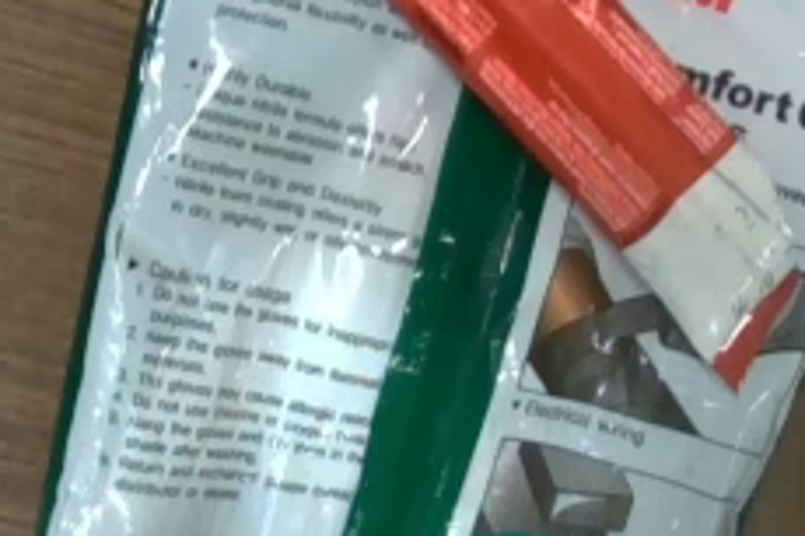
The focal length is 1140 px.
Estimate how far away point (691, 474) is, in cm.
20.5
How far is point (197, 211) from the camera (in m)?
0.184
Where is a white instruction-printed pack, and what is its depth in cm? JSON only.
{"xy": [411, 457], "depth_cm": 20.0}
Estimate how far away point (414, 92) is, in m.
0.189
